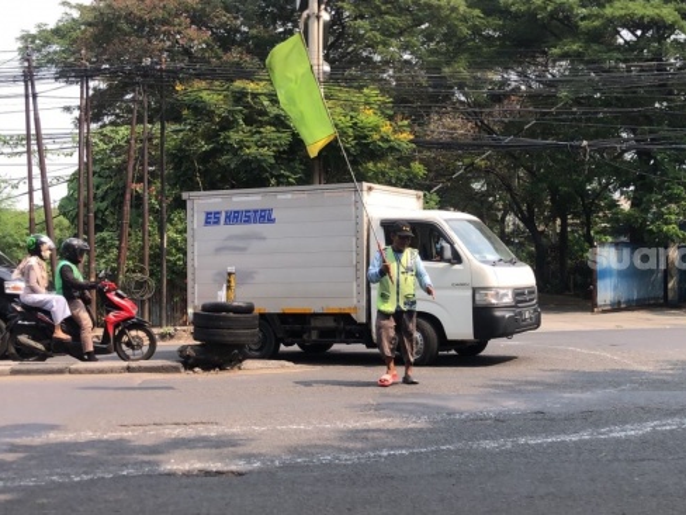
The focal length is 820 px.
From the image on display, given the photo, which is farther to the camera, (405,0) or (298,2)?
(405,0)

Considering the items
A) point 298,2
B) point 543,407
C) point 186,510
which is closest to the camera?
point 186,510

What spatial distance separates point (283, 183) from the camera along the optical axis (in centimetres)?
1944

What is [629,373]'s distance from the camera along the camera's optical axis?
10253 millimetres

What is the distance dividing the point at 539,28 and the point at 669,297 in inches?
433

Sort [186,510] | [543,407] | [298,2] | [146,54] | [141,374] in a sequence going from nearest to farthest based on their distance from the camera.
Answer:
[186,510]
[543,407]
[141,374]
[298,2]
[146,54]

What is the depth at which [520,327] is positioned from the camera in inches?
434

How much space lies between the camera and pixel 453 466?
5.65m

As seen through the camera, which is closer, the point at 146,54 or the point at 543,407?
the point at 543,407

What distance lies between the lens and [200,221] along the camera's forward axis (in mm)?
12400

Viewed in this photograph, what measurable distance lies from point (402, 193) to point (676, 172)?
707 inches

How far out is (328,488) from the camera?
5150 millimetres

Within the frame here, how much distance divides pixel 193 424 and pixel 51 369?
3958 mm

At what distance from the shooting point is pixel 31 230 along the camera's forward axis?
69.1 ft

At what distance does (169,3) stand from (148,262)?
11081mm

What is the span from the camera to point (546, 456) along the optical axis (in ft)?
19.3

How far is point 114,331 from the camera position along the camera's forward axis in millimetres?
11180

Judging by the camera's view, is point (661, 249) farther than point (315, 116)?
Yes

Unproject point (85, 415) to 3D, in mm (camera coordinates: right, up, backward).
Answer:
(-2355, -1445, -7500)

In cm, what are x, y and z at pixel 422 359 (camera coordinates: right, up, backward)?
(108, -139, -1113)

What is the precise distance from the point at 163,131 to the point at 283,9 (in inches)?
478

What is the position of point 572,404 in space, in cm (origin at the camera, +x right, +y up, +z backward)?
(224, -143, -793)

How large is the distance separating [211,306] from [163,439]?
386 centimetres
